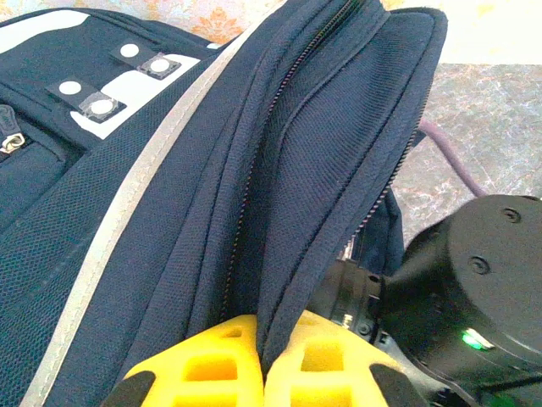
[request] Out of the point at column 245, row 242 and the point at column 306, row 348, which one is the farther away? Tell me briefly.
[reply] My answer is the point at column 245, row 242.
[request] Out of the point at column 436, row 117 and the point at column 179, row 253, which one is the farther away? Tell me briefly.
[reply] My answer is the point at column 436, row 117.
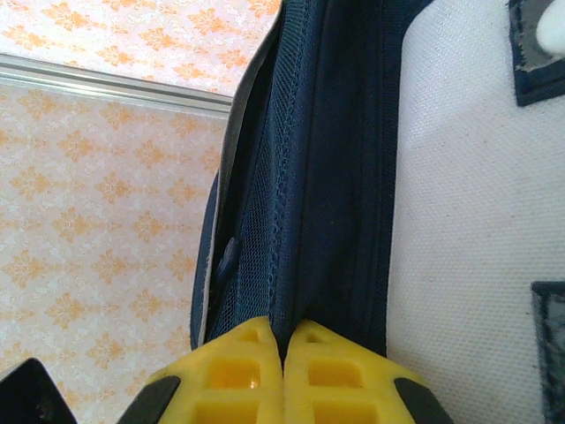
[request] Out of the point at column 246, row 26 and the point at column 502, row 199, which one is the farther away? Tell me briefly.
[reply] My answer is the point at column 246, row 26.
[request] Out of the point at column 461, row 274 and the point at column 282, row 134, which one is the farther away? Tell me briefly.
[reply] My answer is the point at column 282, row 134.
